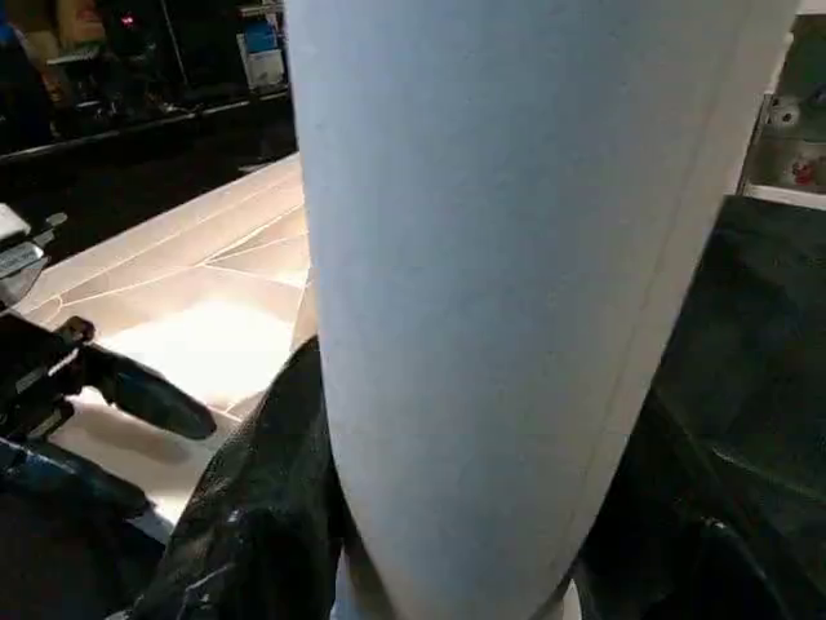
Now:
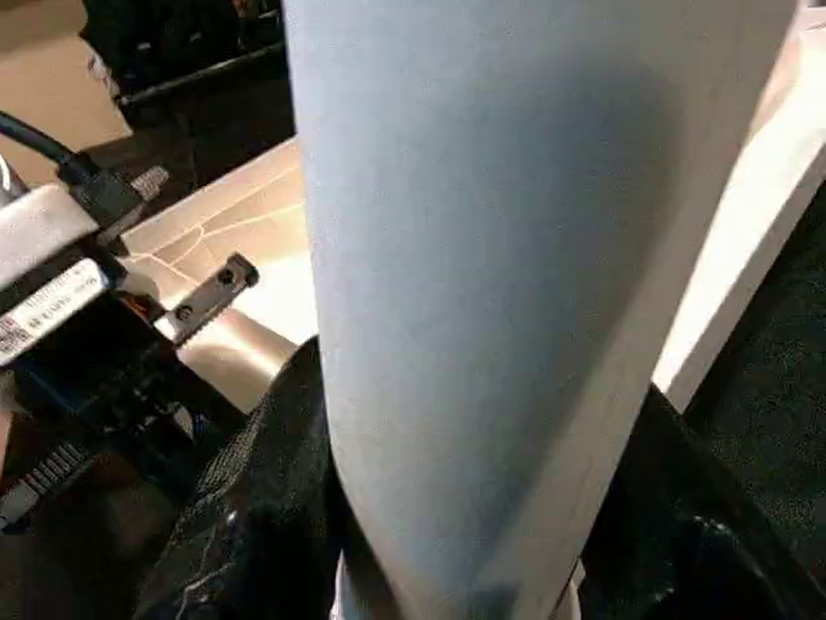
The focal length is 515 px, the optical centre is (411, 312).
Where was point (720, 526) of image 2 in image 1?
on the gripper
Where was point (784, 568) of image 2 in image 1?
on the gripper
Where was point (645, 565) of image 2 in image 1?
on the gripper
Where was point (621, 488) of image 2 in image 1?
on the gripper
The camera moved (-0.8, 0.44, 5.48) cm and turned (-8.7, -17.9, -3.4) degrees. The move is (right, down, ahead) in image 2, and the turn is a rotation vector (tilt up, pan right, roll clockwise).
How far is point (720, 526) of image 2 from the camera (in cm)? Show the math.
In image 1: it moves with the camera, so can't triangulate
Depth by eye ≈ 5.8 cm
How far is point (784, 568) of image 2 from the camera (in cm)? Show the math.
In image 1: it moves with the camera, so can't triangulate
Depth by eye ≈ 5.5 cm
